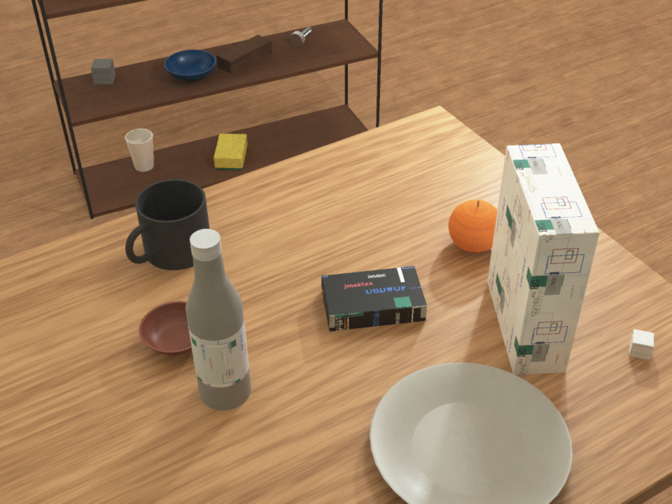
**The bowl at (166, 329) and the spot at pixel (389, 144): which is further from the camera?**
spot at pixel (389, 144)

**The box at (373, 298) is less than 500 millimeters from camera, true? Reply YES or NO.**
NO

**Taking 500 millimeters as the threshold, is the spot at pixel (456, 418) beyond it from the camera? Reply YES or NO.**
YES

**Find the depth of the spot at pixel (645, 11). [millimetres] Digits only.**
3059

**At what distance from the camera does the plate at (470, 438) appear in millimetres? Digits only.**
994

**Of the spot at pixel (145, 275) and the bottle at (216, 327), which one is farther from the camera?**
spot at pixel (145, 275)

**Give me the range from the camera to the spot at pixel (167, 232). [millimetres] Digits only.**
1164

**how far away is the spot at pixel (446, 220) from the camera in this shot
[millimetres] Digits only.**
1283

